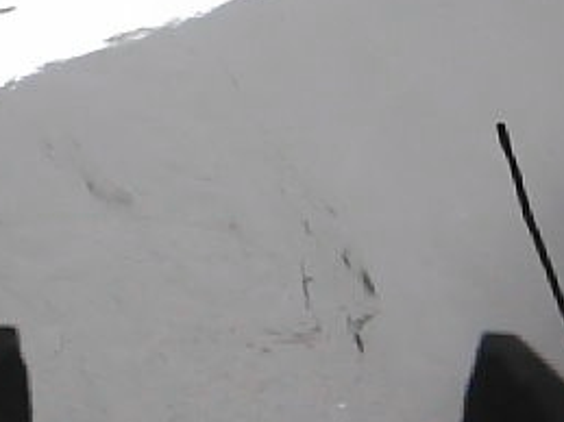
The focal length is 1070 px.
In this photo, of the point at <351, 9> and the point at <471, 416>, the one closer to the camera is the point at <471, 416>.
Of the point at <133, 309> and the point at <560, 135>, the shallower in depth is the point at <133, 309>.
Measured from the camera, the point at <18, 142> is 24 cm away.
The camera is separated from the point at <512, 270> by 27 cm.
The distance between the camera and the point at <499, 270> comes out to 27 cm.
